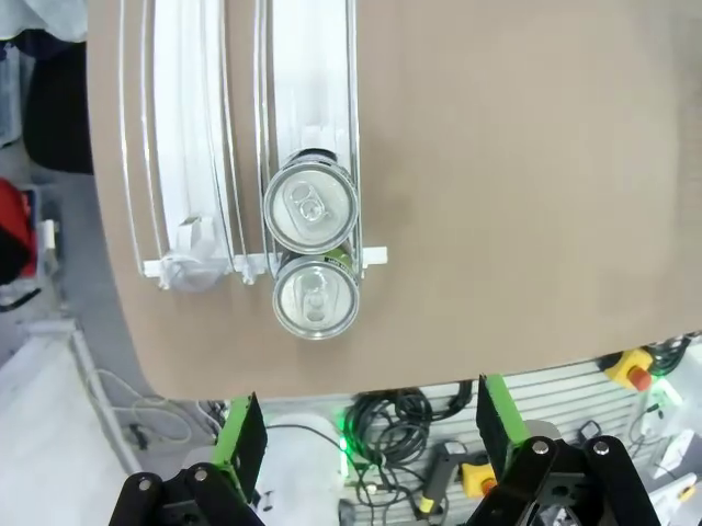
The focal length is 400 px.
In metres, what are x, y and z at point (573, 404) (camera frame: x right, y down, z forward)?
(0.434, 0.265, 0.667)

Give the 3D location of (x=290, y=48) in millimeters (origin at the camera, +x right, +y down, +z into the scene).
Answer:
(-54, -194, 310)

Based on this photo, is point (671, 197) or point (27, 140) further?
point (27, 140)

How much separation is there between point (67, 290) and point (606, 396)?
1766mm

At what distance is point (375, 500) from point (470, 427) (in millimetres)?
221

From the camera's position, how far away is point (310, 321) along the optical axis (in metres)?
0.249

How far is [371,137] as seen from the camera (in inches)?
13.87

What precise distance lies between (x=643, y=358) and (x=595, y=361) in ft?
0.318

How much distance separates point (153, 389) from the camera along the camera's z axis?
439mm

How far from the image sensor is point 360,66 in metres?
0.327

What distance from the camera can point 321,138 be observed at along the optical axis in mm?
341

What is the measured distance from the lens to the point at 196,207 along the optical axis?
0.356 metres

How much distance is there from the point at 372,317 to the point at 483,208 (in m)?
0.160

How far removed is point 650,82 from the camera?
336 mm

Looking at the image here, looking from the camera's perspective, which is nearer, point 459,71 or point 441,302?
point 459,71

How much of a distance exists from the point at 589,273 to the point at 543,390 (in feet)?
1.058

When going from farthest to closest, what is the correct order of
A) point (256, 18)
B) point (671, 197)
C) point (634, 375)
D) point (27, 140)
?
point (27, 140)
point (634, 375)
point (671, 197)
point (256, 18)

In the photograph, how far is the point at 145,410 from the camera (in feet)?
4.860

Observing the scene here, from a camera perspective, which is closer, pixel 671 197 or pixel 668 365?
pixel 671 197

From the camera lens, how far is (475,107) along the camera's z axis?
34.6 centimetres

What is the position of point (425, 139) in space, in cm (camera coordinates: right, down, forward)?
(6.9, -12.2, 35.5)

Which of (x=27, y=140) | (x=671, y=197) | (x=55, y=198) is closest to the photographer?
(x=671, y=197)

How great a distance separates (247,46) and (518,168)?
0.284 meters
